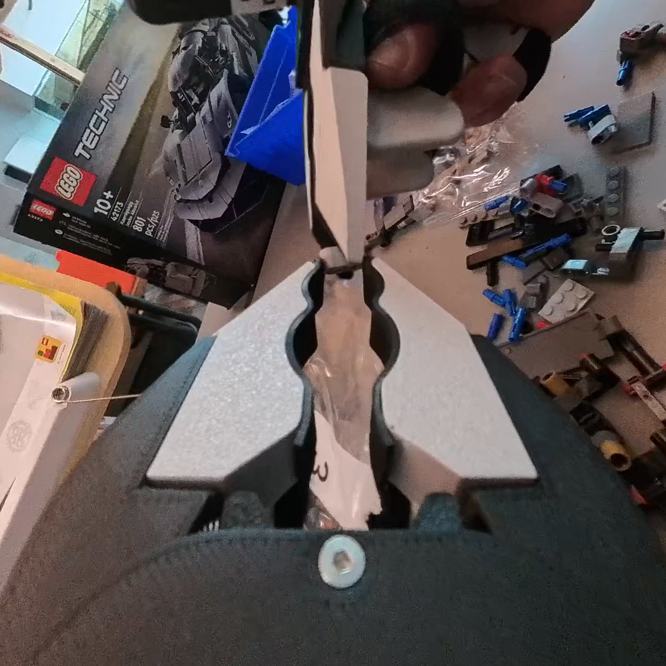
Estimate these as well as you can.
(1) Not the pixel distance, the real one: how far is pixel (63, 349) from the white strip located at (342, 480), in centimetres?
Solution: 21.1 centimetres
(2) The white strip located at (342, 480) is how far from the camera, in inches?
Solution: 9.0 inches
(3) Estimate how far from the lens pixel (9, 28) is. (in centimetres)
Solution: 457.1 centimetres
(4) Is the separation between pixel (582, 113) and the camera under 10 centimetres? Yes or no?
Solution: no
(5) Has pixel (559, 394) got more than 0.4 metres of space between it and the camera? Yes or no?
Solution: no
